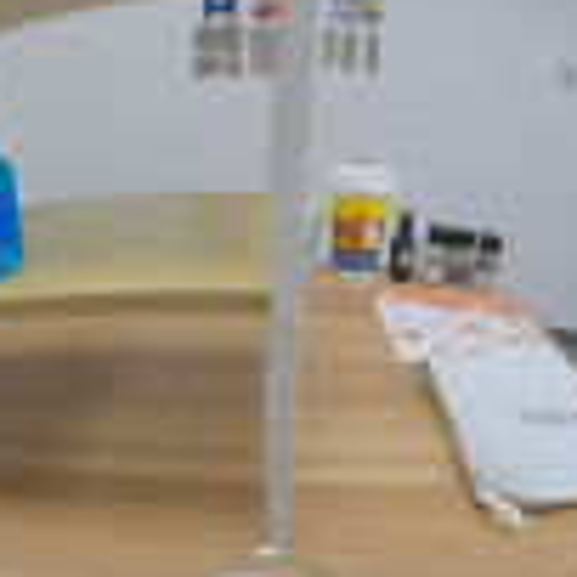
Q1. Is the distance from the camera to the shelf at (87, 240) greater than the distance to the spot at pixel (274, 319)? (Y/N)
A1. Y.

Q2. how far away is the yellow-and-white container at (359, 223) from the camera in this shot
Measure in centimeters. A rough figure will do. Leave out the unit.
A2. 62

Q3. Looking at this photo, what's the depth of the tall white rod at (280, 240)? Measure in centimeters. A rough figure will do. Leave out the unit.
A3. 18

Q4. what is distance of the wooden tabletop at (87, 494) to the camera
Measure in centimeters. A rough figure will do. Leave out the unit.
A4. 28

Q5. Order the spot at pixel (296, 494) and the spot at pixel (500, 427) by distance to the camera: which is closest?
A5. spot at pixel (296, 494)

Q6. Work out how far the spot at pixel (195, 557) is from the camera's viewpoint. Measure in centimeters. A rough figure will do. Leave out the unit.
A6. 24

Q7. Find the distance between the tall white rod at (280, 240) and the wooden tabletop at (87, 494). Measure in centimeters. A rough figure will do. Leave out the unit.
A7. 22

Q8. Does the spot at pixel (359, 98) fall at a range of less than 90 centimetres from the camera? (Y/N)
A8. N.

